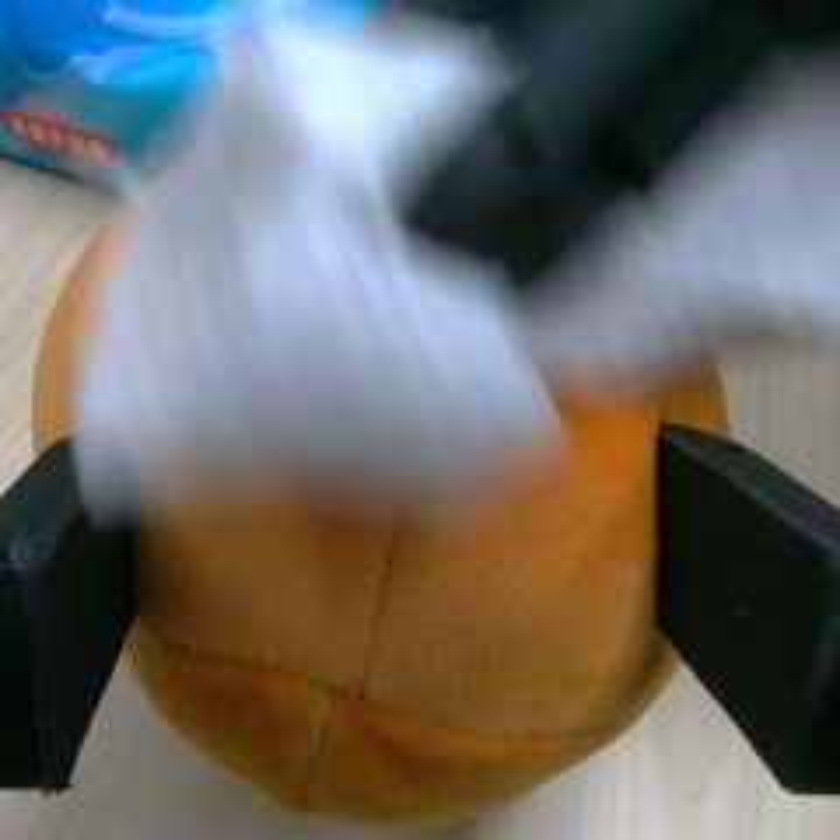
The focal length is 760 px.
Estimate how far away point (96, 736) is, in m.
0.167
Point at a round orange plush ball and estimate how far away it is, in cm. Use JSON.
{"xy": [397, 663], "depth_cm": 8.2}
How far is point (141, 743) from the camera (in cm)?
16.6
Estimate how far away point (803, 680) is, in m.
0.069
